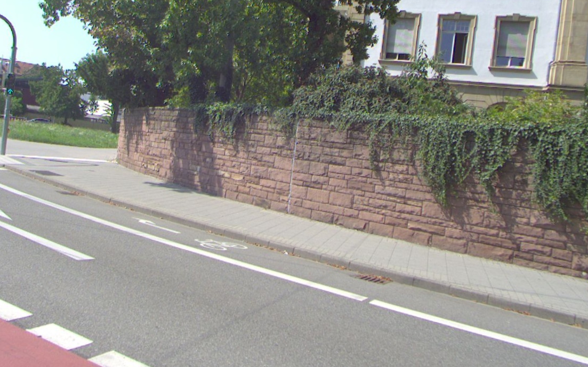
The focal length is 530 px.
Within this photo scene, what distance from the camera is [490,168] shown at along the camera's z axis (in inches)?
396

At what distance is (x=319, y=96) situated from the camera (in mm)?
12622

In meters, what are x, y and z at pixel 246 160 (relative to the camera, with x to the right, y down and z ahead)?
(-1.29, -0.58, 13.84)

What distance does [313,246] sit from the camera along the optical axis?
9288mm

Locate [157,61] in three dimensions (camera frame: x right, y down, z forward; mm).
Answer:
(-5394, -4638, 20106)

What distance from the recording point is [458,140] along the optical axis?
10461 millimetres

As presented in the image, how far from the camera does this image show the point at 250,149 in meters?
13.7

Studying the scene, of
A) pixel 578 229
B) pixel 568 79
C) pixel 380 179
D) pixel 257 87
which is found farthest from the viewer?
pixel 257 87

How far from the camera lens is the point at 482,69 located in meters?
30.5

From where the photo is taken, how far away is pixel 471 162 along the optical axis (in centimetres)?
1044

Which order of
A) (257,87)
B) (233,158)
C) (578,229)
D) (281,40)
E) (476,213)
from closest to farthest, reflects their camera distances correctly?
(578,229), (476,213), (233,158), (281,40), (257,87)

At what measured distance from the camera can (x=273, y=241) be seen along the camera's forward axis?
367 inches

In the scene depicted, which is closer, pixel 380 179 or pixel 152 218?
pixel 152 218

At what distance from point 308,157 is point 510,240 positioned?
4.56m

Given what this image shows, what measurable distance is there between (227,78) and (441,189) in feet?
27.9

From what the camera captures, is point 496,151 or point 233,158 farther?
point 233,158

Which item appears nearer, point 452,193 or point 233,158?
point 452,193

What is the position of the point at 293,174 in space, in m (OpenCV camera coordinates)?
(-0.05, -0.21, 12.80)

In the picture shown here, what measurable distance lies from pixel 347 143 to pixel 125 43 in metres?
11.3

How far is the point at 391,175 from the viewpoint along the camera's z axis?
36.9 feet

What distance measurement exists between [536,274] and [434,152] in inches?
106

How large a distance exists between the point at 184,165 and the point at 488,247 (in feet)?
29.9

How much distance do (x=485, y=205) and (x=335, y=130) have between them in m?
3.51
